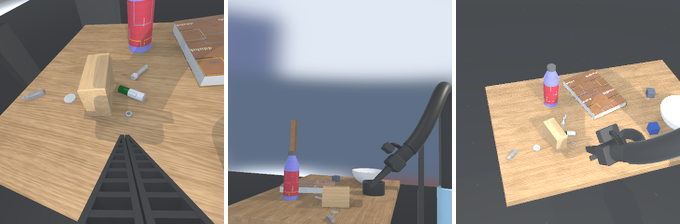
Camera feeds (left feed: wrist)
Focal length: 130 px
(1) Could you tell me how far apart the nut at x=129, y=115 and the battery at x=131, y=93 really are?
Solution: 0.043 m
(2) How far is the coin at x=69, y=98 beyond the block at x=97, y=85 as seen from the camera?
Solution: 0.082 m
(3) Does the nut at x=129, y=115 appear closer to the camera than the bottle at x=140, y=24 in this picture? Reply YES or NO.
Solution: YES
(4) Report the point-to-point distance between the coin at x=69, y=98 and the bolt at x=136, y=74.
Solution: 0.139 m
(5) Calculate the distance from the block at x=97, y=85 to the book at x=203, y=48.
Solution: 0.229 m
